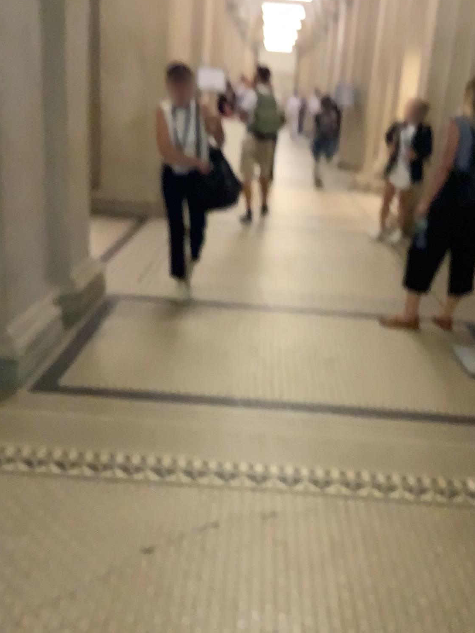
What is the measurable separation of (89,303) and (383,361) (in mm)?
1899

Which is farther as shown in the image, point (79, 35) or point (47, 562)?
point (79, 35)

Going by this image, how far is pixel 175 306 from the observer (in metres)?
4.81

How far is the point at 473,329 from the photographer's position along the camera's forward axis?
443cm

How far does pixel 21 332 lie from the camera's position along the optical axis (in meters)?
3.53

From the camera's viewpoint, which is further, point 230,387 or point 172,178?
point 172,178

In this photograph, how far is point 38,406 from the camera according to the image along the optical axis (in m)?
3.28

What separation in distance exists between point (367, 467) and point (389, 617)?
898 mm

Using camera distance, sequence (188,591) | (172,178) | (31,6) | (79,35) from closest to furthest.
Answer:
(188,591), (31,6), (79,35), (172,178)

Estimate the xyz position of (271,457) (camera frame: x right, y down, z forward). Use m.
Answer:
(0.14, 0.60, 2.93)

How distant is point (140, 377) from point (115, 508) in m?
1.21

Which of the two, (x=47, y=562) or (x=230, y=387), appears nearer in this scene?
(x=47, y=562)

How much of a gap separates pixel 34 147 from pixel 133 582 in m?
2.17

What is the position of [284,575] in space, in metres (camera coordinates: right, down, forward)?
(0.15, 0.83, 2.19)

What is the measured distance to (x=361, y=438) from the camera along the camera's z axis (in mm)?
3144

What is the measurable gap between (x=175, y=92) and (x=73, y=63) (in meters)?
0.80

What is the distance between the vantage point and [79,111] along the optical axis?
434cm

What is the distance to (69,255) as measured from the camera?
4361mm

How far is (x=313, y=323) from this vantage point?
4601 millimetres

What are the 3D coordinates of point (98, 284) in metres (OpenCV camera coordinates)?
(-0.92, -0.21, 4.66)

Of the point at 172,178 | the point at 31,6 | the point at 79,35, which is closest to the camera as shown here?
the point at 31,6

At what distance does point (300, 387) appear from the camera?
3.63 meters

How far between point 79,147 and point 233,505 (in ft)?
8.99
